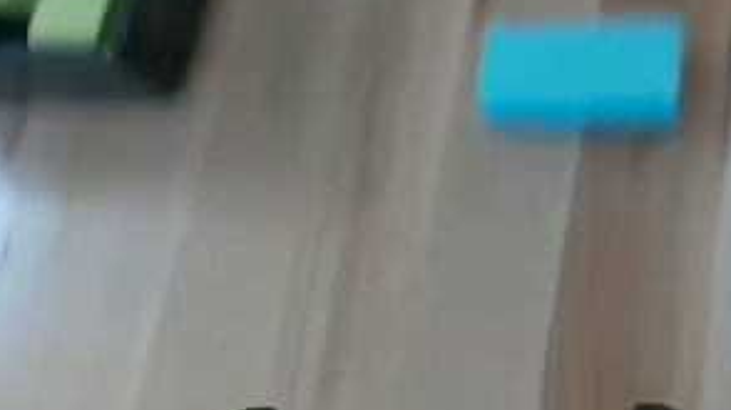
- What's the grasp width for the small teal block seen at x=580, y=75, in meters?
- 0.035 m
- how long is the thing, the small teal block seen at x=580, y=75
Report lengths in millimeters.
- 61 mm
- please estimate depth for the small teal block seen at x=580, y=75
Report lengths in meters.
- 0.245 m
